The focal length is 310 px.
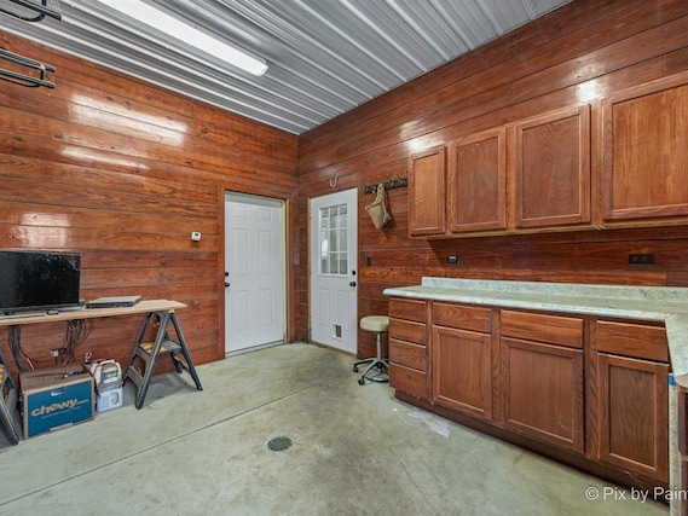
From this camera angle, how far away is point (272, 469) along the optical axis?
186cm

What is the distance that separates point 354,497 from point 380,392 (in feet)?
4.24

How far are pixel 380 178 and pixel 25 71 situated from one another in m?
3.31

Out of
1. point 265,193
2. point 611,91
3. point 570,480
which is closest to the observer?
point 570,480

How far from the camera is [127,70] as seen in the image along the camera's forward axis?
3002 millimetres

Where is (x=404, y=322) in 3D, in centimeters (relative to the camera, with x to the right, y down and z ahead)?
(50, 54, 262)

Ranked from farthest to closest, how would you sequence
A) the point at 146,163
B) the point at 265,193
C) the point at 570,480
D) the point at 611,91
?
the point at 265,193
the point at 146,163
the point at 611,91
the point at 570,480

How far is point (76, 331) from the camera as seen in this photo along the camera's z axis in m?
2.78

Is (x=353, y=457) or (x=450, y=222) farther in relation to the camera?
(x=450, y=222)

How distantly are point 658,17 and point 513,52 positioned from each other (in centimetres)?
86

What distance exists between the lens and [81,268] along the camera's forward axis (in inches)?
111

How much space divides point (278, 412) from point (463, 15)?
3.48 metres

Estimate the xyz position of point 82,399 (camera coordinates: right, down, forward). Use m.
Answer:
(-2.02, 1.09, 2.36)

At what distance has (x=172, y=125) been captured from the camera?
11.1 feet

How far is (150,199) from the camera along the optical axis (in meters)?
3.24

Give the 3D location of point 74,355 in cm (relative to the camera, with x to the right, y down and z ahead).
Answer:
(-246, 89, 279)

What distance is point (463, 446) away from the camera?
2101 millimetres

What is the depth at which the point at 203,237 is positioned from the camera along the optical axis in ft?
11.9

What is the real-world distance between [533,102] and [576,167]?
82 cm

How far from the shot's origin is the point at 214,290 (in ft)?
12.2

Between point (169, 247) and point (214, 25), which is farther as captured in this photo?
point (169, 247)

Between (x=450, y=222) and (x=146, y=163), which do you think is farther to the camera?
(x=146, y=163)

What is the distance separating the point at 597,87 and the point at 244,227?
12.2ft
